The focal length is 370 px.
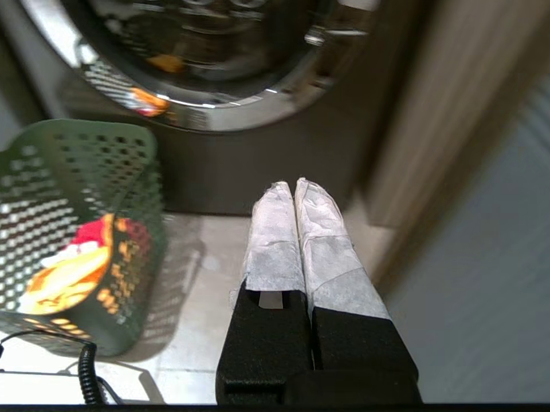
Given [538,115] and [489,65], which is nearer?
[538,115]

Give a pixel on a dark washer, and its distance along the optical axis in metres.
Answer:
(261, 166), 0.824 metres

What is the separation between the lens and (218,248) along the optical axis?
91.0cm

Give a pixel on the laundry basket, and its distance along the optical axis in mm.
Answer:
(44, 172), 745 mm

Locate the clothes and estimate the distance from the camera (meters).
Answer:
[73, 269], 0.673 meters

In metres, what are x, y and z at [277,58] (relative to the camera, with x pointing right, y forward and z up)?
(0.004, 0.629, 0.252)

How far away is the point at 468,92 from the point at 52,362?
946 mm

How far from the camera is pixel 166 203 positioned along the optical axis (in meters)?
0.934

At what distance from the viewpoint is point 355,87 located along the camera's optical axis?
0.681m

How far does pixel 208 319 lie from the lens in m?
0.800

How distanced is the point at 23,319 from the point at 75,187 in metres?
0.404

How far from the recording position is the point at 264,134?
0.749m

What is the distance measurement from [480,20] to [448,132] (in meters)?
0.225

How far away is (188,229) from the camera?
93.9 centimetres

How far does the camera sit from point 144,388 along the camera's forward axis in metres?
0.703

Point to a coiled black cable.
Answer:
(86,372)

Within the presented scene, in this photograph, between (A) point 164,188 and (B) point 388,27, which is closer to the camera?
(B) point 388,27

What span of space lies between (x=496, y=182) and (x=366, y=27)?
14.95 inches

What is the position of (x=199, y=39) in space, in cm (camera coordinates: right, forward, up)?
(-12.4, 59.8, 27.3)

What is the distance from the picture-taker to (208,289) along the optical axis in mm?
842
